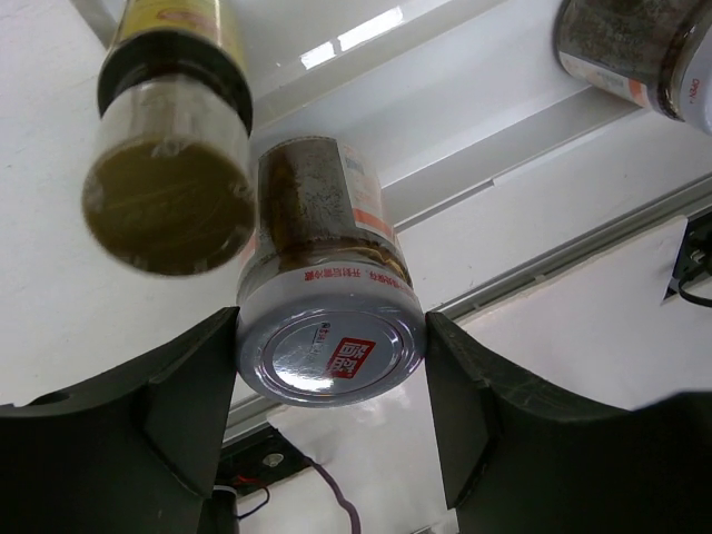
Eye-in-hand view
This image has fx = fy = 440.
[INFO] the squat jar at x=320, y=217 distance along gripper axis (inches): 0.8
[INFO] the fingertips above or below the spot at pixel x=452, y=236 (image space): below
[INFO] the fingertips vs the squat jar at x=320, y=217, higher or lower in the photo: lower
